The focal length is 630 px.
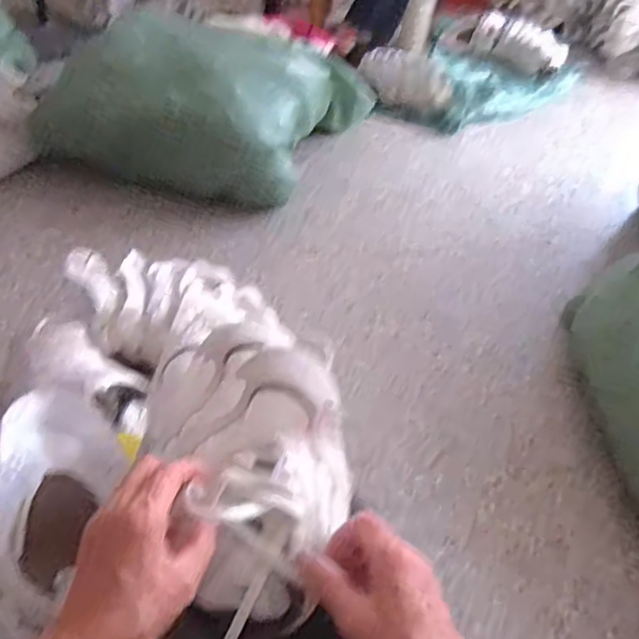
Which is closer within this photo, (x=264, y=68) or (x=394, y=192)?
(x=264, y=68)

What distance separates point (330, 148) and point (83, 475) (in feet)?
4.321

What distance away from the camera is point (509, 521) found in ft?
3.506

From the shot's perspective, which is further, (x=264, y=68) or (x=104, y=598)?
(x=264, y=68)

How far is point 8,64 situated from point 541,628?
67.80 inches

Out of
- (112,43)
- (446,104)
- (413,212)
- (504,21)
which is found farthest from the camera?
(504,21)

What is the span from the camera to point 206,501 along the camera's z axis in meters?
0.465

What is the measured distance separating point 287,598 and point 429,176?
4.699 ft

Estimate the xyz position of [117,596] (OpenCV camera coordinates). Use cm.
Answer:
(-12.0, 16.2, 38.3)

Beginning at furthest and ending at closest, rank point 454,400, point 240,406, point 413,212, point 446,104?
1. point 446,104
2. point 413,212
3. point 454,400
4. point 240,406

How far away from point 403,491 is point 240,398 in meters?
0.625

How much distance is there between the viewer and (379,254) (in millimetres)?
1485

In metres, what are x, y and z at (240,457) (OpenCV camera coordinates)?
(-0.061, 0.104, 0.487)

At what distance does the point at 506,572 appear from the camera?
3.334ft

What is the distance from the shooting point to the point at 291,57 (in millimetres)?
1377

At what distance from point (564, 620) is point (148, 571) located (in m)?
0.789

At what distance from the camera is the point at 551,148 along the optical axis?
1.880 meters

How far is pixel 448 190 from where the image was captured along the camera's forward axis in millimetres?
1696

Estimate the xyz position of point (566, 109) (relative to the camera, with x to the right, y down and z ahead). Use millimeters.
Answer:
(781, -667, 2008)

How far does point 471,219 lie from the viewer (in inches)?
61.85

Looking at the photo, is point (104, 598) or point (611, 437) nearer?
point (104, 598)

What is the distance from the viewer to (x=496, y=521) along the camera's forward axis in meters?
1.067

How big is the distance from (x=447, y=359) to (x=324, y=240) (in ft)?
1.403
